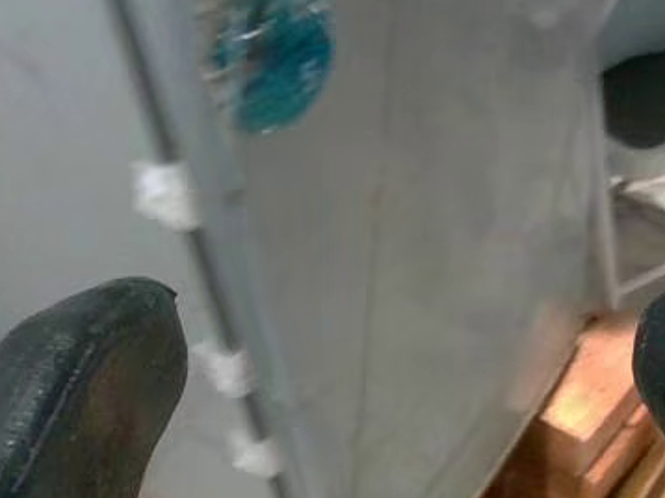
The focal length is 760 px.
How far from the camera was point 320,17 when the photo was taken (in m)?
0.36

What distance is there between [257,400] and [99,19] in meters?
0.23

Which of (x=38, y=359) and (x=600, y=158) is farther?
(x=600, y=158)

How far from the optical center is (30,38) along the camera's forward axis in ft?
1.19

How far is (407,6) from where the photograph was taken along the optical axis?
0.41m

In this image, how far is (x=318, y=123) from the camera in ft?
1.25

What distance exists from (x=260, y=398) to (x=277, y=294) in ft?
0.25

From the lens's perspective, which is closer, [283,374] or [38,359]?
[38,359]

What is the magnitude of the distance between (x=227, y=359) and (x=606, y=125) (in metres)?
0.63

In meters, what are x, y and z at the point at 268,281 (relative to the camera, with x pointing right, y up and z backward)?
(-0.032, -0.017, -0.388)

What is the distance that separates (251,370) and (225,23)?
0.625 feet

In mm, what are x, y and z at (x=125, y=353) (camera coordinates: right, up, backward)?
(-22, -11, -80)

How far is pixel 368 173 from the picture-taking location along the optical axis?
1.401 feet

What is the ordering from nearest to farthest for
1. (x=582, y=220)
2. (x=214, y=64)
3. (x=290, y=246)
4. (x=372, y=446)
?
(x=214, y=64) → (x=290, y=246) → (x=372, y=446) → (x=582, y=220)

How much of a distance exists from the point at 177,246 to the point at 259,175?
0.191 feet

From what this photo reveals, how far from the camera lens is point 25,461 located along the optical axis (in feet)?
0.20

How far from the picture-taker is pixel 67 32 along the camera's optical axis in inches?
13.24

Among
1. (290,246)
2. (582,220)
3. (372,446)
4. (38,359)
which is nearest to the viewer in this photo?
(38,359)

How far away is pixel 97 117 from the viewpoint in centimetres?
36.0

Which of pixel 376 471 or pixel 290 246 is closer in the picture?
pixel 290 246

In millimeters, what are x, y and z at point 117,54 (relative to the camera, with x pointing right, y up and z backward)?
(-89, 80, -323)

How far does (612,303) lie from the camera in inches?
36.43

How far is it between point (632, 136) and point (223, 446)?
1.983ft
